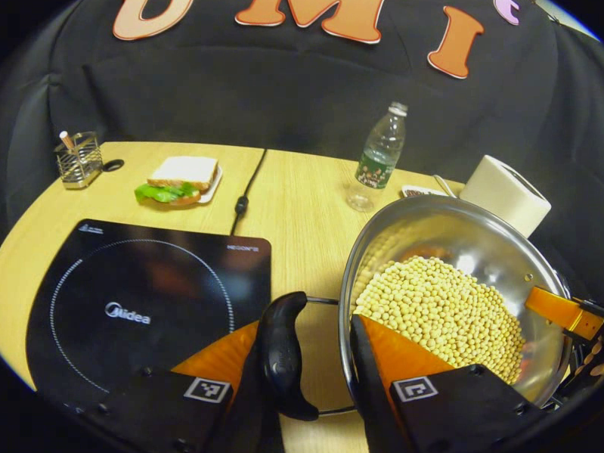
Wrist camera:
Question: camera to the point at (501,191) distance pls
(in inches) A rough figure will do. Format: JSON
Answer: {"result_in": 16}

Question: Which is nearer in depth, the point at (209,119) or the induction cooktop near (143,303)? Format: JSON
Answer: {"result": "induction cooktop near (143,303)"}

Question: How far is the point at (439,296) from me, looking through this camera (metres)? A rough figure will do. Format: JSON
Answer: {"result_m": 0.21}

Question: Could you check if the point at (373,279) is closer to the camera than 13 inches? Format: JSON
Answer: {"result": true}

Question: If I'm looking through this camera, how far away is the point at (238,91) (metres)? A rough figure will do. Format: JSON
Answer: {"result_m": 0.50}

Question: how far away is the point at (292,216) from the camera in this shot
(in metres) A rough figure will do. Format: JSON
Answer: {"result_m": 0.39}

